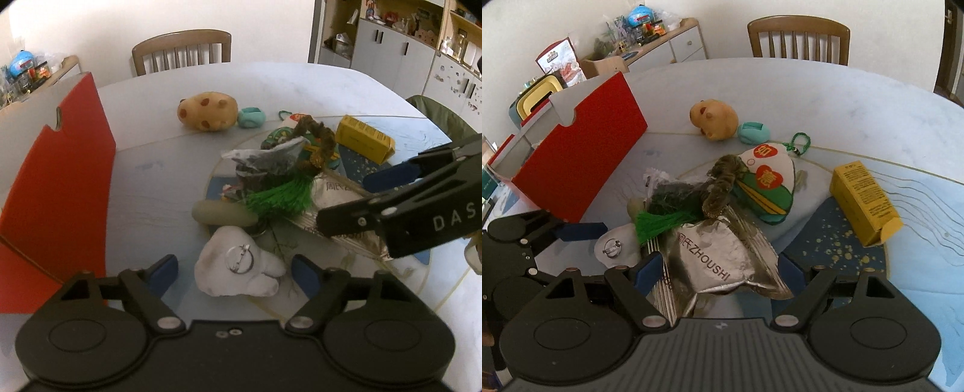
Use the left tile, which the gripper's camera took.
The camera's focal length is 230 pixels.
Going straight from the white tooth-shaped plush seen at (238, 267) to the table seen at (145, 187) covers 0.133 m.
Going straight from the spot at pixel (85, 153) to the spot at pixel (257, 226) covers 0.160 m.
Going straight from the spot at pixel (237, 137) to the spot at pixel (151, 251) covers 0.165 m.
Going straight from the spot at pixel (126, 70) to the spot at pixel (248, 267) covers 1.177 m.
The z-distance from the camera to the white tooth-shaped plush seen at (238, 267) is 0.135 m.
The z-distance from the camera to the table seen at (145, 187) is 0.212 m.
